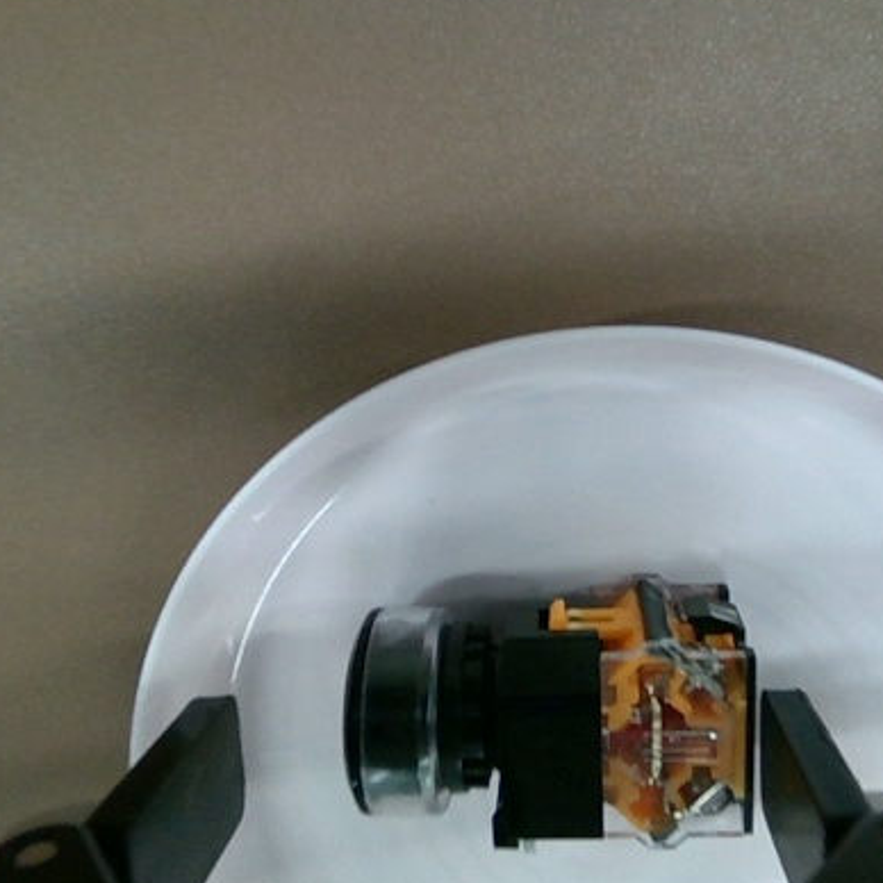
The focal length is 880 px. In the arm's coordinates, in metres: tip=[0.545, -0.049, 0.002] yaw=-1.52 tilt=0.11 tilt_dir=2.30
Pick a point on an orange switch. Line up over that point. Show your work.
Orange switch: at (554, 738)
Going straight down, the gripper lands at: (500, 708)
Error right in the image ≈ 0.012 m
Error up in the image ≈ 0.006 m, ignoring height (the point only appears below the landing spot because of the viewpoint)
Image right, in the arm's axes = (cos(yaw), sin(yaw)) = (cos(-1.52), sin(-1.52)) = (0.051, -0.999)
Image up, in the arm's axes = (-sin(yaw), cos(yaw)) = (0.999, 0.051)
Move = error right × image right + error up × image up = 0.012 × (0.051, -0.999) + 0.006 × (0.999, 0.051) = (0.007, -0.012) m
Target = tip + move = (0.545, -0.049) + (0.007, -0.012) = (0.552, -0.061) m
Length of the move = √(0.007² + (-0.012)²) = 0.014 m
Lined up to begin with (within 0.02 m)? 0.014 < 0.02, so yes
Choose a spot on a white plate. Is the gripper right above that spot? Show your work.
White plate: at (736, 454)
Going straight down, the gripper lands at: (500, 708)
Error right in the image ≈ 0.043 m
Error up in the image ≈ 0.048 m
Image right, in the arm's axes = (cos(yaw), sin(yaw)) = (cos(-1.52), sin(-1.52)) = (0.051, -0.999)
Image up, in the arm's axes = (-sin(yaw), cos(yaw)) = (0.999, 0.051)
Move = error right × image right + error up × image up = 0.043 × (0.051, -0.999) + 0.048 × (0.999, 0.051) = (0.050, -0.041) m
Target = tip + move = (0.545, -0.049) + (0.050, -0.041) = (0.595, -0.090) m
Length of the move = √(0.050² + (-0.041)²) = 0.065 m
Lined up (within 0.02 m)? 0.065 ≥ 0.02, so no
